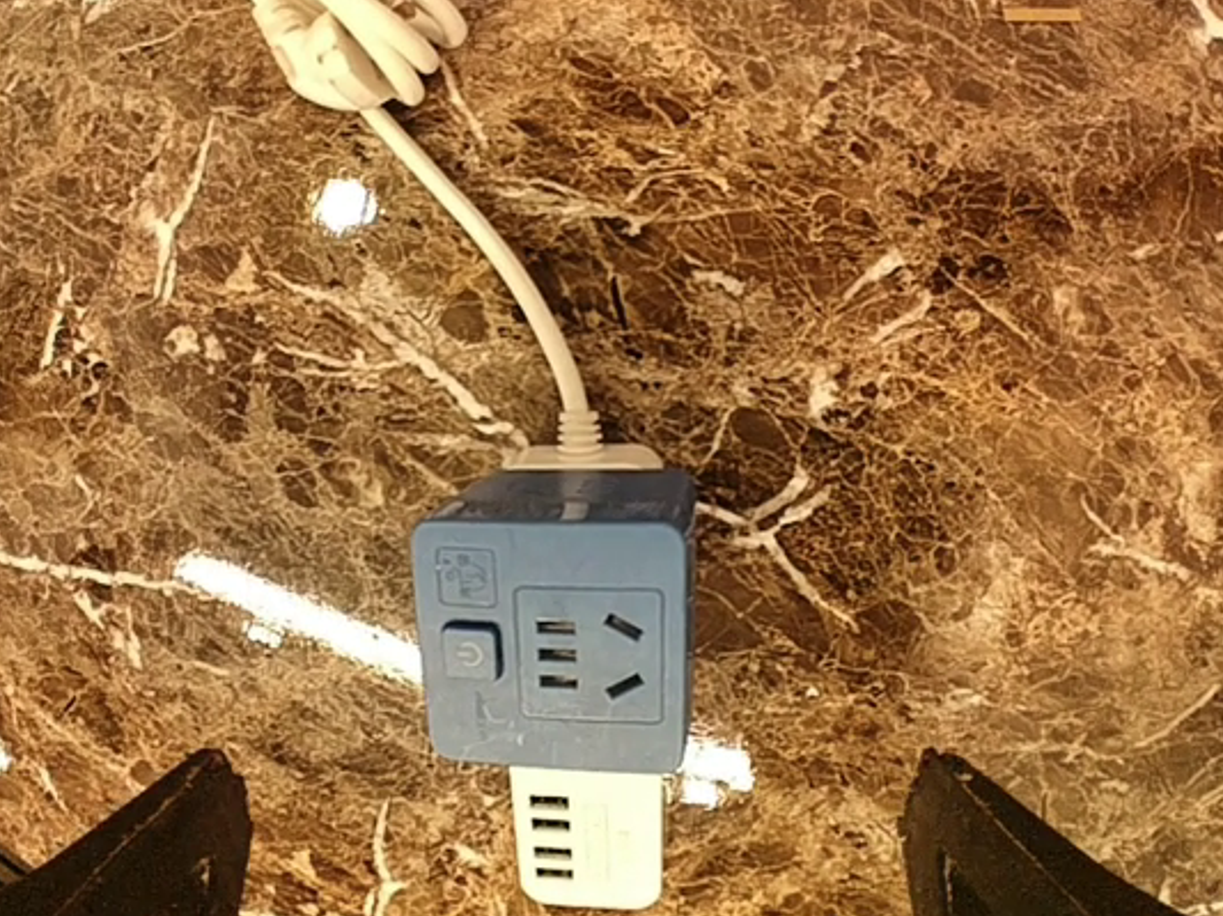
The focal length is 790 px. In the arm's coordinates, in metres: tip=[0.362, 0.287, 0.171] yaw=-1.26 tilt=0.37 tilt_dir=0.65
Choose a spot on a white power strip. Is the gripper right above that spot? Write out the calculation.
White power strip: at (586, 841)
Spot straight below the gripper: (622, 630)
Offset right in the image ≈ -0.016 m
Offset up in the image ≈ -0.104 m
Image right, in the arm's axes = (cos(yaw), sin(yaw)) = (cos(-1.26), sin(-1.26)) = (0.306, -0.952)
Image up, in the arm's axes = (-sin(yaw), cos(yaw)) = (0.952, 0.306)
Move = offset right × image right + offset up × image up = -0.016 × (0.306, -0.952) + (-0.104) × (0.952, 0.306) = (-0.104, -0.017) m
Target = tip + move = (0.362, 0.287) + (-0.104, -0.017) = (0.258, 0.270) m
Distance to move = √((-0.104)² + (-0.017)²) = 0.105 m
Lined up (within 0.02 m)? 0.105 ≥ 0.02, so no
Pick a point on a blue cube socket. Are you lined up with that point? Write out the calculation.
Blue cube socket: at (556, 639)
Spot straight below the gripper: (622, 630)
Offset right in the image ≈ -0.014 m
Offset up in the image ≈ -0.003 m
Image right, in the arm's axes = (cos(yaw), sin(yaw)) = (cos(-1.26), sin(-1.26)) = (0.306, -0.952)
Image up, in the arm's axes = (-sin(yaw), cos(yaw)) = (0.952, 0.306)
Move = offset right × image right + offset up × image up = -0.014 × (0.306, -0.952) + (-0.003) × (0.952, 0.306) = (-0.007, 0.012) m
Target = tip + move = (0.362, 0.287) + (-0.007, 0.012) = (0.355, 0.299) m
Distance to move = √((-0.007)² + 0.012²) = 0.014 m
Lined up (within 0.02 m)? 0.014 < 0.02, so yes
